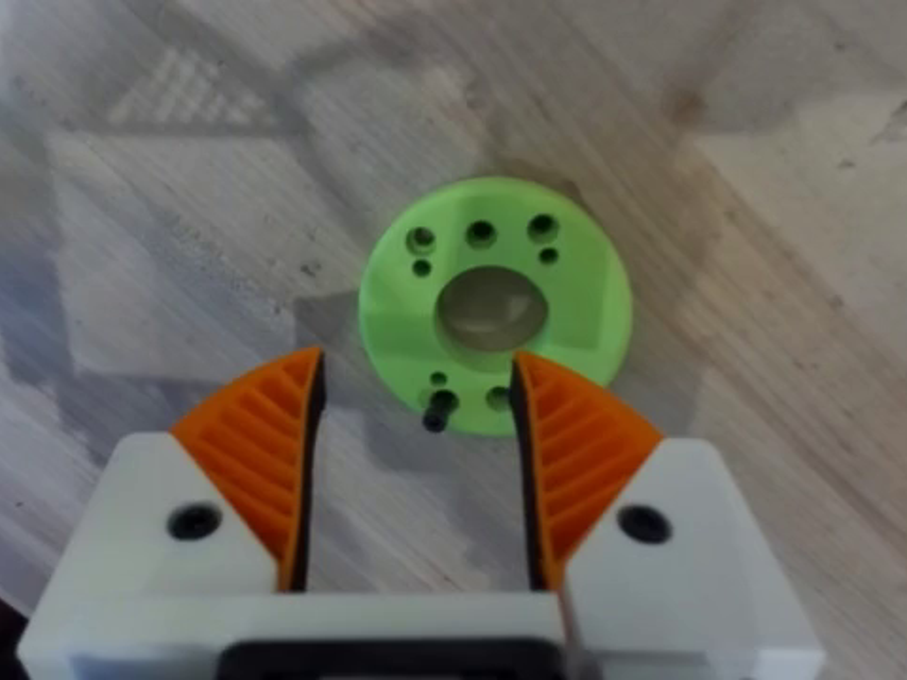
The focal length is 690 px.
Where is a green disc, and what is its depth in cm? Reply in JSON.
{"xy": [494, 280], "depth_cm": 23.5}
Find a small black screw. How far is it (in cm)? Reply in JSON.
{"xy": [195, 520], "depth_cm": 11.9}
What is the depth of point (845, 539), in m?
0.257
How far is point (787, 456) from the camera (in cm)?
24.7
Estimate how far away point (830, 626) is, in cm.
27.3
